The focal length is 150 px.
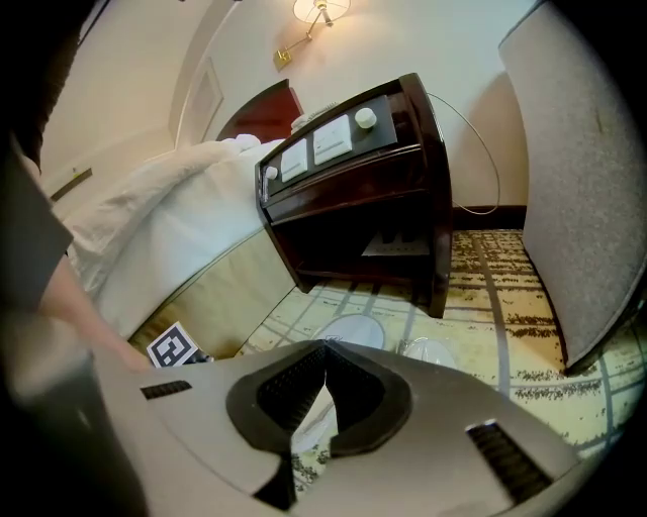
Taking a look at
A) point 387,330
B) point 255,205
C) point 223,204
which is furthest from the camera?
point 255,205

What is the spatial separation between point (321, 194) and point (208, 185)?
0.349 m

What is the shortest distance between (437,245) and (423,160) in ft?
0.478

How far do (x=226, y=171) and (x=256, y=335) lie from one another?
56.7cm

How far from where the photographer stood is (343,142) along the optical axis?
242mm

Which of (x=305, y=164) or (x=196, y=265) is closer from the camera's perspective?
(x=305, y=164)

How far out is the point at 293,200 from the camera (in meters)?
0.370

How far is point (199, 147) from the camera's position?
0.339m

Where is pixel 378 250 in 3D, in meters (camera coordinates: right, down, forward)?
(0.168, -0.035, 0.454)

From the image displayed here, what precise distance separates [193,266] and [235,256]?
0.128 metres

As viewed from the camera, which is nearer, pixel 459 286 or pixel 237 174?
pixel 459 286

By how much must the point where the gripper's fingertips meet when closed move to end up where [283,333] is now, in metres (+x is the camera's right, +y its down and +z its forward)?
(-0.124, 0.179, 0.356)

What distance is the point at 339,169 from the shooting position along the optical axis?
26.6 cm

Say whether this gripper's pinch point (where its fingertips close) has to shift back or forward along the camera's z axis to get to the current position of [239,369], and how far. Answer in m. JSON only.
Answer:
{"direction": "back", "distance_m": 0.050}

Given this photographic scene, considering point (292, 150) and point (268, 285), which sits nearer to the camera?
point (292, 150)

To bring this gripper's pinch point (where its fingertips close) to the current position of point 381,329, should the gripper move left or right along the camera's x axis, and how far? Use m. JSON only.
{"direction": "right", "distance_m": 0.154}

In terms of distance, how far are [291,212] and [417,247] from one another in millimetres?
363

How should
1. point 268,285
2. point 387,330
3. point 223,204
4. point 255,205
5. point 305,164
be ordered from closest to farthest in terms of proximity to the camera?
point 305,164 → point 387,330 → point 223,204 → point 255,205 → point 268,285

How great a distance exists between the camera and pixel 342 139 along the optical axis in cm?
24.0

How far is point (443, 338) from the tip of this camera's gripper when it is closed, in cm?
34.0

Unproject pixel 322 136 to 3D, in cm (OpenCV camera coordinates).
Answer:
(-0.2, -25.9, 26.3)

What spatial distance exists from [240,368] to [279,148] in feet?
1.605

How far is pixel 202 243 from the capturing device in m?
0.366

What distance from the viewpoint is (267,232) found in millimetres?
531

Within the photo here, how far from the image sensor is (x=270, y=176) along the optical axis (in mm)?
384

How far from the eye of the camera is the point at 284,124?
70.2 centimetres

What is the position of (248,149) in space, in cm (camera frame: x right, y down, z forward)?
(-35.9, -53.6, 58.7)
